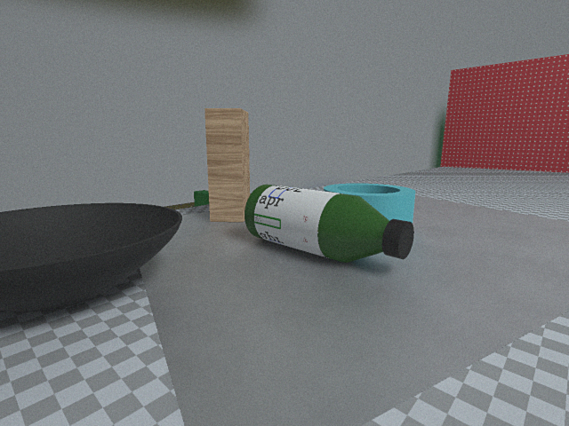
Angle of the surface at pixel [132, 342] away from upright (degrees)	90°
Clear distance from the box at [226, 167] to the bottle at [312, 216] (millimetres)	69 mm
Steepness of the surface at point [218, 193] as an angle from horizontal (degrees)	90°
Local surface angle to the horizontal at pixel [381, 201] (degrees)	90°
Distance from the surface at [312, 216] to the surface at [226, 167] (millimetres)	178 mm
